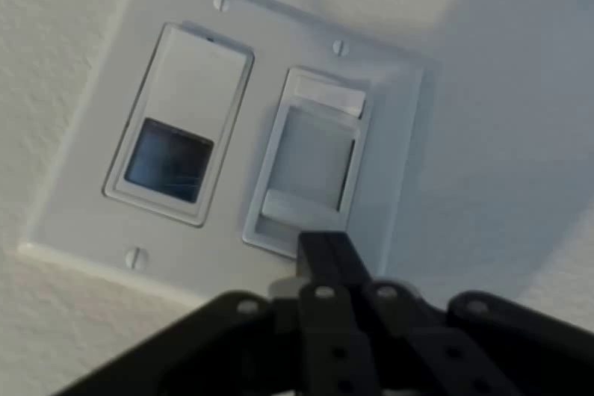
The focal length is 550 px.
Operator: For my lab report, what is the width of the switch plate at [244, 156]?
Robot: approx. 11.3 centimetres
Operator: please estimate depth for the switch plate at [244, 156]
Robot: approx. 18.4 centimetres
